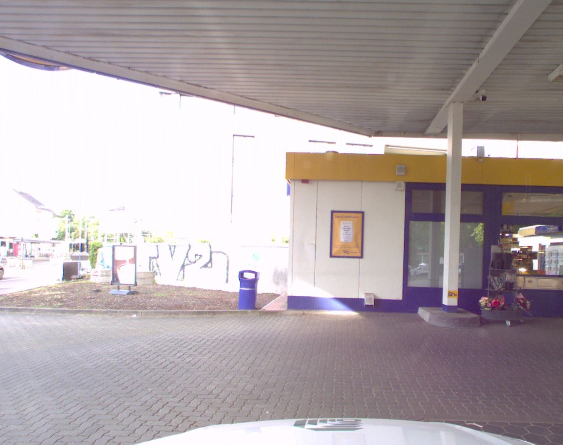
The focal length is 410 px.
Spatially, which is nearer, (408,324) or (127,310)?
(408,324)

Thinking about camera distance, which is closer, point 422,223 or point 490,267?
point 490,267

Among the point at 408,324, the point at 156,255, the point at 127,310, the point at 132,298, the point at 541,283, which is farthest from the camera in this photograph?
the point at 156,255

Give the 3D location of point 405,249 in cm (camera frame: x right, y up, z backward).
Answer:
(283, -59, -907)

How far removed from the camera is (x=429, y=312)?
26.0 ft

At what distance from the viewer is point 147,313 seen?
9.81 metres

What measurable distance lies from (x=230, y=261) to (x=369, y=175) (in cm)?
808

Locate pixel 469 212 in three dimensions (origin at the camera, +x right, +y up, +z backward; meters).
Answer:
(4.27, 0.22, -9.02)

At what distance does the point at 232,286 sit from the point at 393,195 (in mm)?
8318

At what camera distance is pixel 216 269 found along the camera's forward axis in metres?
16.4

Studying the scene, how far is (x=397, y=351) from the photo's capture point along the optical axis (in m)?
5.99

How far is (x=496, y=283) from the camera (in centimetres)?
785

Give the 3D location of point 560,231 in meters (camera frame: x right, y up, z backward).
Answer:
(6.26, -0.18, -8.67)

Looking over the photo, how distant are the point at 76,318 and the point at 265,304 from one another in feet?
14.4

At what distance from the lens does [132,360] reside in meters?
5.95

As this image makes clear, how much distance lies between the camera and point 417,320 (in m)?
7.99

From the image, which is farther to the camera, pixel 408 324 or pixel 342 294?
pixel 342 294

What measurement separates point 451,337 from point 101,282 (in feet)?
56.2

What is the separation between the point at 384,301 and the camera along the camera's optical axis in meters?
9.07

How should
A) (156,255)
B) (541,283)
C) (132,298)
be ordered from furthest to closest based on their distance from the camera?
(156,255), (132,298), (541,283)

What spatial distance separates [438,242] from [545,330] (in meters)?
2.82

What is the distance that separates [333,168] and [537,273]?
516cm

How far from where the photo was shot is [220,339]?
7.09 metres
